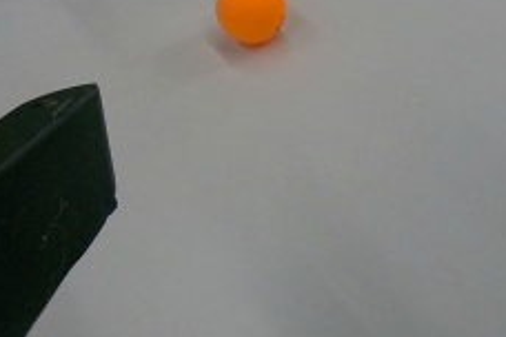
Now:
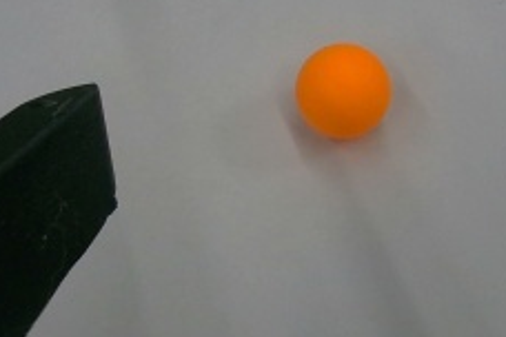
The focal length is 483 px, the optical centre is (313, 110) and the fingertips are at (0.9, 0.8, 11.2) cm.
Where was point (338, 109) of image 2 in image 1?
[248, 14]
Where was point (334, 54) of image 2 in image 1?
out of view
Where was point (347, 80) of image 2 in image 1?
out of view
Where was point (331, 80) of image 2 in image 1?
out of view
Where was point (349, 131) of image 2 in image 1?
[257, 37]
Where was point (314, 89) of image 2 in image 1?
[228, 5]
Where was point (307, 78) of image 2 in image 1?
[222, 0]
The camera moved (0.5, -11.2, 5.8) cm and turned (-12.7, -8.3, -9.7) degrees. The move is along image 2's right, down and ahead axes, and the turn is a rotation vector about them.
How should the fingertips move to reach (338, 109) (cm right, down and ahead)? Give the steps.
Match in image 1: (248, 14)
Lens distortion: small
With the camera's turn undone = (248, 14) rotated by (12.7, 8.3, 9.7) degrees = (344, -107)
Shift in y = -107 - 109 = -216 px
Pixels from centre = -107 - 110 = -217 px
Depth = (focal length · move down - pixels from centre · move ahead) / shift = (483 · (-11.2) - (-217) · 5.8) / (-216) = (-5409.6 - (-1258.6)) / (-216) = -4151 / (-216) = 19.2 cm
Right of the camera = (x - centre x) · depth / focal length = (338 - 313) · 19.2 / 483 = 1.0 cm
Down from the camera = (y - centre y) · depth / focal length = (109 - 110) · 19.2 / 483 = 0.0 cm
Offset = (right, down, depth) - fingertips = (1.0, 0.0, 19.2) - (0.9, 0.8, 11.2) = (0.1, -0.8, 8.0) cm
Is that point where the fingertips would close? no
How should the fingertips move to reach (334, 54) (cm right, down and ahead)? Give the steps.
Match in image 1: out of view, so can't triangulate
Depth by eye ≈ 19.6 cm
Right of the camera = (x - centre x) · depth / focal length = (334 - 313) · 19.6 / 483 = 0.9 cm
Down from the camera = (y - centre y) · depth / focal length = (54 - 110) · 19.6 / 483 = -2.3 cm
Offset = (right, down, depth) - fingertips = (0.9, -2.3, 19.6) - (0.9, 0.8, 11.2) = (0.0, -3.1, 8.4) cm
Is that point where the fingertips would close? no
